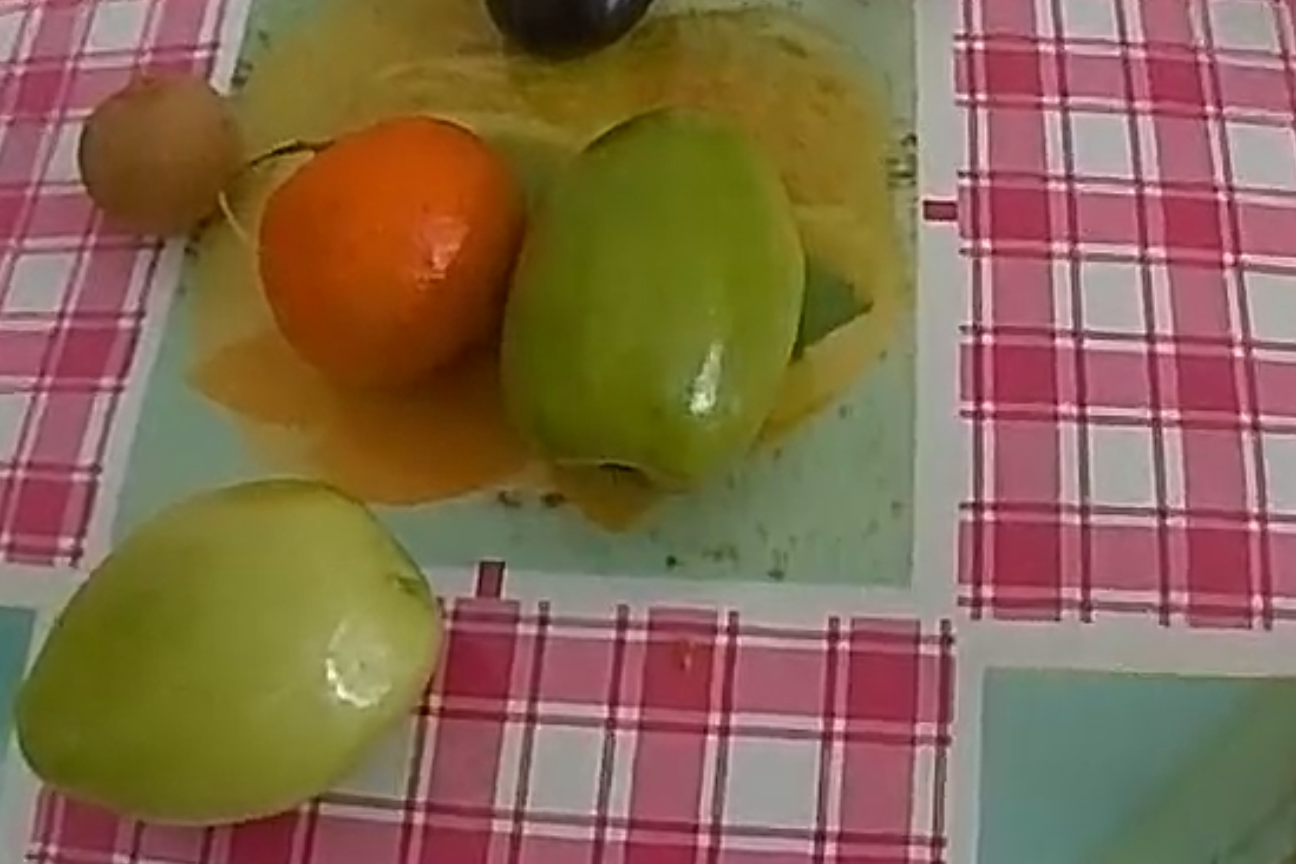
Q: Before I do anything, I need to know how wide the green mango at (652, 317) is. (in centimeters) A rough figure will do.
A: I'd estimate 4 cm.
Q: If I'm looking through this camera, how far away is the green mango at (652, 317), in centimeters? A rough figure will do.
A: Close to 17 cm.
